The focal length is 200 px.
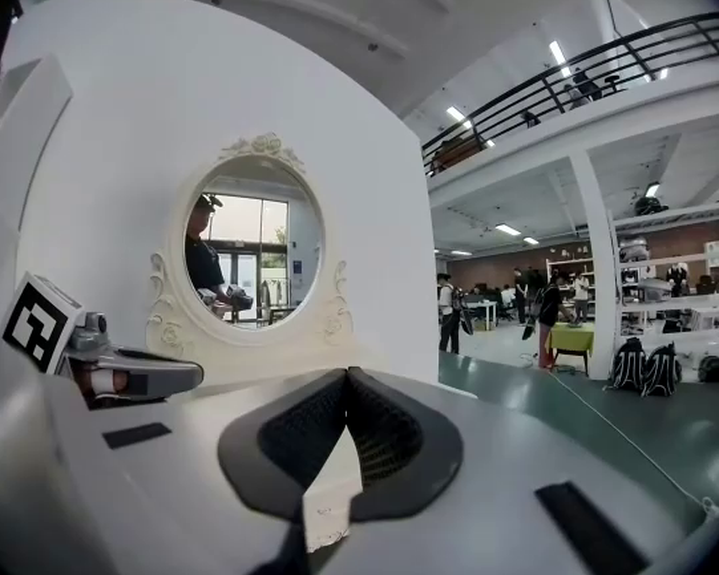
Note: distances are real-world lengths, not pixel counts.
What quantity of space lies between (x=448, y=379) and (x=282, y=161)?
8.753 ft

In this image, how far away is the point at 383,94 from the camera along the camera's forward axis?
3142 mm

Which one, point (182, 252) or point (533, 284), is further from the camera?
point (533, 284)

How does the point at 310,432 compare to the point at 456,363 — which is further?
the point at 456,363

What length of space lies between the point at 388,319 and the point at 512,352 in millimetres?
3200

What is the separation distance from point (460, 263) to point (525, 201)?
3.05m

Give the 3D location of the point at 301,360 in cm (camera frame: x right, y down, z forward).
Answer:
(-18.7, 24.0, 62.4)

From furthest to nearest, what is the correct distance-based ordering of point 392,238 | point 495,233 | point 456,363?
point 495,233, point 456,363, point 392,238

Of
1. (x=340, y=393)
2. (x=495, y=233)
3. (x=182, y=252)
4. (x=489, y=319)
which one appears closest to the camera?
(x=340, y=393)

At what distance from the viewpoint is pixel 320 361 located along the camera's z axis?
0.66 m

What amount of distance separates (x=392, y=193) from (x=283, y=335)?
779 mm

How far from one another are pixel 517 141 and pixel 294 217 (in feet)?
9.03

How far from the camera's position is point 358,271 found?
2.488 feet

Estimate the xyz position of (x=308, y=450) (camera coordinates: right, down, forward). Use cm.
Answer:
(-2.2, 7.5, 7.7)

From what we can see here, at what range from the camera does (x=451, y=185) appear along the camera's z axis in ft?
8.72

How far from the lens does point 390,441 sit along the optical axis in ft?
0.25

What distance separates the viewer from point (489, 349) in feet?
10.28

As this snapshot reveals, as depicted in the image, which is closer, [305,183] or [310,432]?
[310,432]

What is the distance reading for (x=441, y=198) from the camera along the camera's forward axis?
112.76 inches

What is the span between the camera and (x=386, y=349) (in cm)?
82.9

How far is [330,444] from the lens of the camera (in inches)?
3.66

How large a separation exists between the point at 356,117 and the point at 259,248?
2.628ft

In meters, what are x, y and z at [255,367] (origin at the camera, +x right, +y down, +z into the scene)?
(-0.306, 0.244, 0.544)
